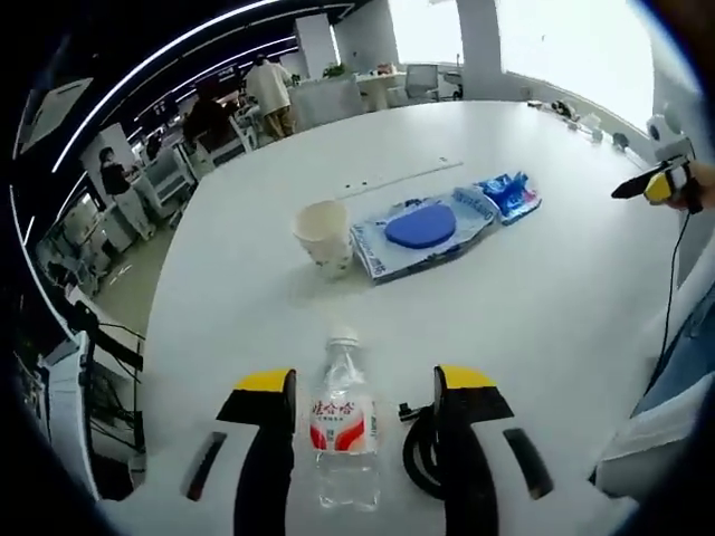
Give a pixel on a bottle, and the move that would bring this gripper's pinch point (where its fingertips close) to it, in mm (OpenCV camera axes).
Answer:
(343, 430), offset (-13, 69, 16)

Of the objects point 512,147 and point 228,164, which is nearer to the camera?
point 512,147

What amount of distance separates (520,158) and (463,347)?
521 mm

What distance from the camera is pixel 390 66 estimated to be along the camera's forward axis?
8.506ft

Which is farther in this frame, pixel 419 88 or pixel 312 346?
pixel 419 88

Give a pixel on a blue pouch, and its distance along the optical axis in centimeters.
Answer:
(509, 194), 34.0 centimeters

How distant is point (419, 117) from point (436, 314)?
76.7cm

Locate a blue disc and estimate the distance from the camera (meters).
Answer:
(421, 231), 0.315 meters

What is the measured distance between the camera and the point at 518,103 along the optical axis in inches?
36.81

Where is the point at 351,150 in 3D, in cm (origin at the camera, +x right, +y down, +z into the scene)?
(-3.7, -30.9, 57.7)

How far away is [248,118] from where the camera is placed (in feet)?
7.38

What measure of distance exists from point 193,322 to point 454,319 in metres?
0.37

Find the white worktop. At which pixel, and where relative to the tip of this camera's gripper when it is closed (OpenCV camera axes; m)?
[536, 302], offset (0.211, -0.006, 0.105)

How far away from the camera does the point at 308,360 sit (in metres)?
0.24

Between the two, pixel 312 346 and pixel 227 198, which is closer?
pixel 312 346

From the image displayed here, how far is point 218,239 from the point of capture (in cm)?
41.9

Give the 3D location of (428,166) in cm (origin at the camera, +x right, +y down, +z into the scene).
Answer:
(13.4, -21.0, 45.8)

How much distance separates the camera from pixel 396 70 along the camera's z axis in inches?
104.30

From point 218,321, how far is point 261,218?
0.746ft

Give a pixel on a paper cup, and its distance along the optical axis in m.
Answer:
(323, 235), 0.253 m

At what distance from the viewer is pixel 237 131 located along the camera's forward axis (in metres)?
1.79

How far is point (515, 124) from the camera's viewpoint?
0.64 metres
